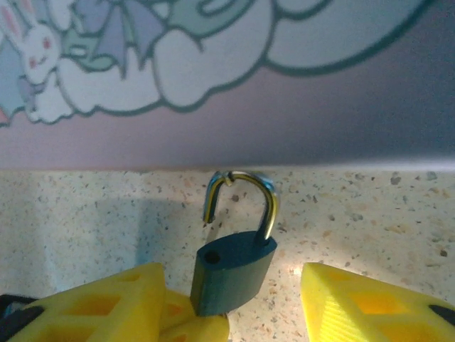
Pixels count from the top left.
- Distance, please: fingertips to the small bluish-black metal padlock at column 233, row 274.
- Around 19 mm to the small bluish-black metal padlock at column 233, row 274.
